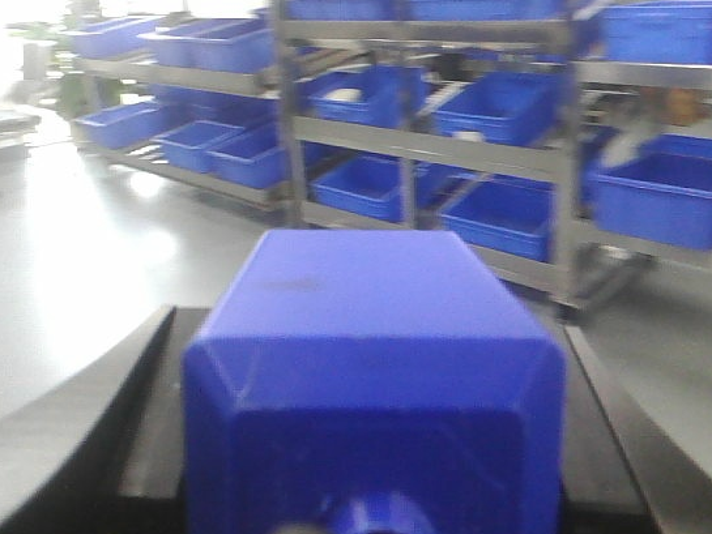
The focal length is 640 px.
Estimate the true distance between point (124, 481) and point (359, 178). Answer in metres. approx 2.918 m
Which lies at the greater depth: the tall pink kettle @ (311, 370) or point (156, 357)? I can't spot any tall pink kettle.
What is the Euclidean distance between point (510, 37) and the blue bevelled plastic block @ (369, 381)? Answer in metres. Looks like 2.125 m.
